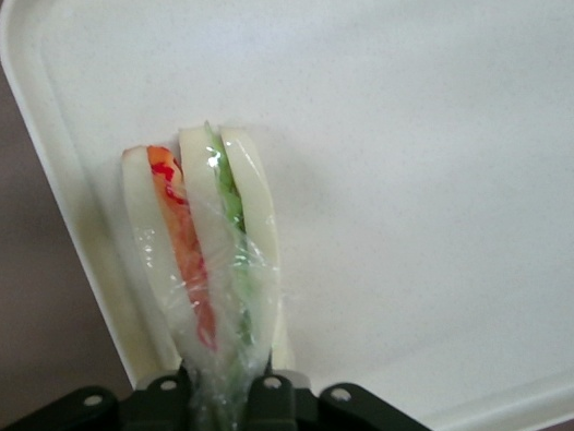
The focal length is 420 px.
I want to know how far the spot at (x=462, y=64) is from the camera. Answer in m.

0.188 m

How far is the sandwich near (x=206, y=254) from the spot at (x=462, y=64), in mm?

139 mm

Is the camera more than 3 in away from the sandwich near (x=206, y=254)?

yes

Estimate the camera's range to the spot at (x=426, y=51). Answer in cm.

18.4 cm

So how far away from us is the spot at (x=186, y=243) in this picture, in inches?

6.1 in

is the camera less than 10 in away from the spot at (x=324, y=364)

yes

